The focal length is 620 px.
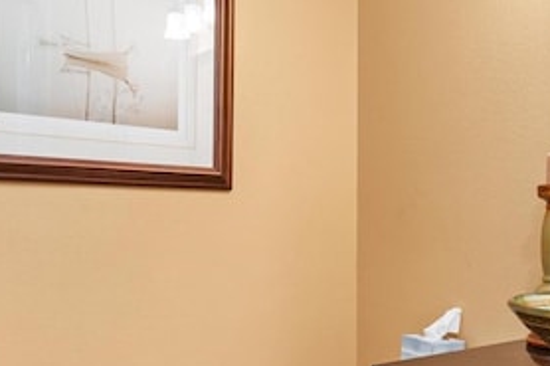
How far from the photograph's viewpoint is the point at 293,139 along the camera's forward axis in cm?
197

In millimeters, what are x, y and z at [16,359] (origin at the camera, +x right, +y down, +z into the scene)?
(-603, 429, 1590)

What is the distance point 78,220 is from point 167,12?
611 mm

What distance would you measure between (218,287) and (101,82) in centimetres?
63

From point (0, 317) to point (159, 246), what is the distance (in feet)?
1.32

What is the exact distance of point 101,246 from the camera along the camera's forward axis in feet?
5.56

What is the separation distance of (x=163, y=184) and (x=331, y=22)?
0.78 meters

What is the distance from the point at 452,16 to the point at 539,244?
27.1 inches

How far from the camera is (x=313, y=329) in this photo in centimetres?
197

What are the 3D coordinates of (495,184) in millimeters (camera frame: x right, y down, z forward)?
(563, 5, 1505)

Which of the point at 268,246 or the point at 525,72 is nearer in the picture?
the point at 525,72

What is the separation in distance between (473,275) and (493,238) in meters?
0.12

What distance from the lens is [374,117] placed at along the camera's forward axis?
6.53 ft

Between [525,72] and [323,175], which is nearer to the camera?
[525,72]

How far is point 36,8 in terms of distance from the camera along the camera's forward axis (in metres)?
1.66

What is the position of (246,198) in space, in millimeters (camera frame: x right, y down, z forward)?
(-74, 52, 1888)

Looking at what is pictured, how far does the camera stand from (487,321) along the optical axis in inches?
59.5

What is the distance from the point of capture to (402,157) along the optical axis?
6.05ft

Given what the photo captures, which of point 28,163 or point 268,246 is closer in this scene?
point 28,163

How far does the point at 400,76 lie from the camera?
188cm

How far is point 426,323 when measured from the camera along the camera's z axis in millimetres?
1715
